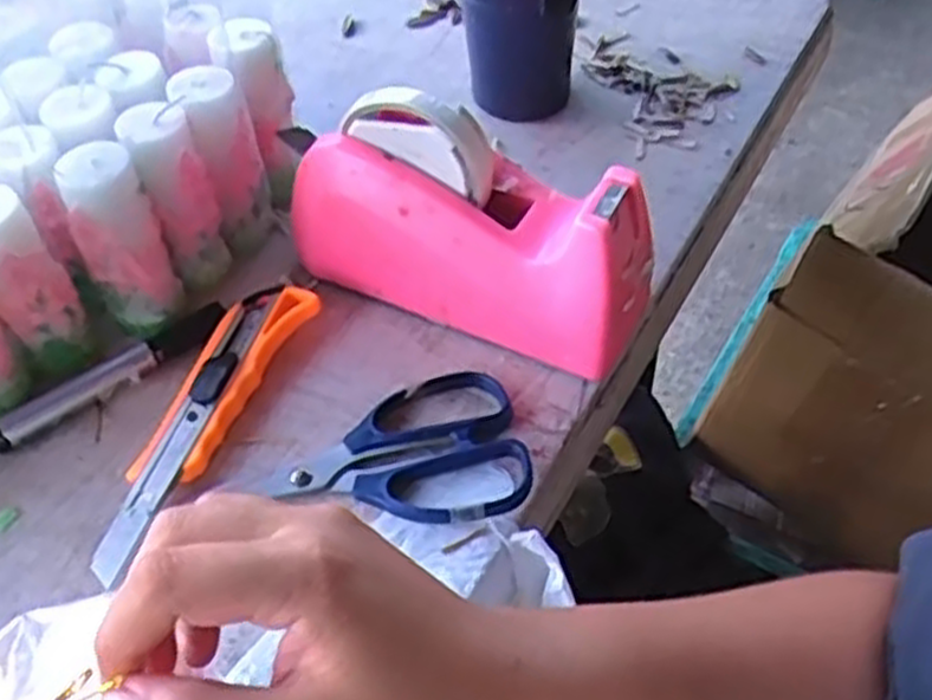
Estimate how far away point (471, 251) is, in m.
0.451
